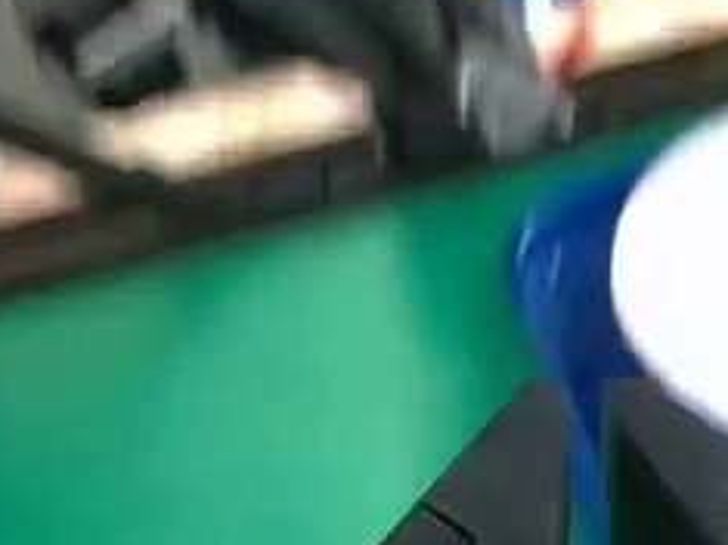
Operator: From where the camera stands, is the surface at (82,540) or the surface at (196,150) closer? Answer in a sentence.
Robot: Looking at the surface at (82,540) and the surface at (196,150), the camera sits closer to the surface at (82,540).
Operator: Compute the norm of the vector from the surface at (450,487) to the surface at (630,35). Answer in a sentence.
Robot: The real-world distance between the surface at (450,487) and the surface at (630,35) is approximately 0.61 meters.
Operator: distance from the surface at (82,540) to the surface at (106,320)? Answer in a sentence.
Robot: The Euclidean distance from the surface at (82,540) to the surface at (106,320) measures 0.15 meters.
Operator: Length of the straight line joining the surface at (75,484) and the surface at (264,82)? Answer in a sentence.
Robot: The surface at (75,484) and the surface at (264,82) sit about 0.34 meters from each other.
